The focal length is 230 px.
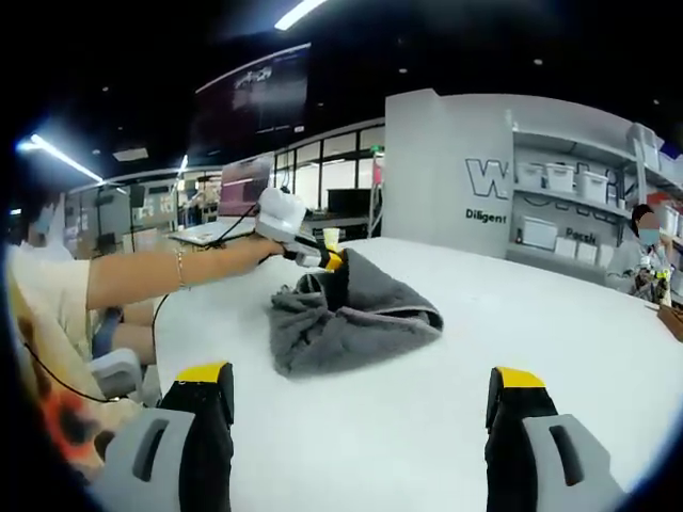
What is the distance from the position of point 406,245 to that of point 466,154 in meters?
1.982

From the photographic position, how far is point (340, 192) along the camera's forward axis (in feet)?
12.484

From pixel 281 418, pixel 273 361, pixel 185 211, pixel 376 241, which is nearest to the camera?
pixel 281 418

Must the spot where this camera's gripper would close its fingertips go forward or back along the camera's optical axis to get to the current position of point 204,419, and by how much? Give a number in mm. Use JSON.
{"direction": "back", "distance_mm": 77}

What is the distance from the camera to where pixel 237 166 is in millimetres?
729

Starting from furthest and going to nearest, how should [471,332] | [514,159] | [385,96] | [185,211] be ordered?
1. [185,211]
2. [385,96]
3. [514,159]
4. [471,332]

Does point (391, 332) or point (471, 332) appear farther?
point (471, 332)

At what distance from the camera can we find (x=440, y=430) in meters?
0.171

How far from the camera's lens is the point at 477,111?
1.953m

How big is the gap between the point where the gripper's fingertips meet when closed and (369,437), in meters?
0.118

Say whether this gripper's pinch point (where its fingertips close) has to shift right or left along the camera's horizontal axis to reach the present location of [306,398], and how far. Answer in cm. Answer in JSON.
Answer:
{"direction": "left", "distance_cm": 6.4}

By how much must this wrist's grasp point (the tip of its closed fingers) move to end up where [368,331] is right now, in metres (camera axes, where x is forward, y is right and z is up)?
(0.185, 0.010, -0.038)

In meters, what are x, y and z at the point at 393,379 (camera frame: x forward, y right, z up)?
(0.253, 0.049, -0.141)

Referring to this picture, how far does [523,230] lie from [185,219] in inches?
235.50

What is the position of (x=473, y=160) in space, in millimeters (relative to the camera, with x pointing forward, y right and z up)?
(2199, 1421, 1251)

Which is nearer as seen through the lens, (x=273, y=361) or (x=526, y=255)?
(x=273, y=361)

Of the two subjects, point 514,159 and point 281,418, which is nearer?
point 281,418

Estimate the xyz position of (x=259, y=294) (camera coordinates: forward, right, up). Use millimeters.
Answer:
(486, -215, -67)

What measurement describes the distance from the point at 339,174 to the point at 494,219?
2.950m

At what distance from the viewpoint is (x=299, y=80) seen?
515 mm

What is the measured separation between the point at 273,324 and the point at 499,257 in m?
2.630

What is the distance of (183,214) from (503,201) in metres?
6.019

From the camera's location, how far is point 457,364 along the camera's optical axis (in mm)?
273

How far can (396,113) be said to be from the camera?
2.491 metres

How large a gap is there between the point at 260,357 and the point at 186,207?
17.458 feet

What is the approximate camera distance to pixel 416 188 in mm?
2618

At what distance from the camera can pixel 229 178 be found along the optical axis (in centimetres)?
75.8
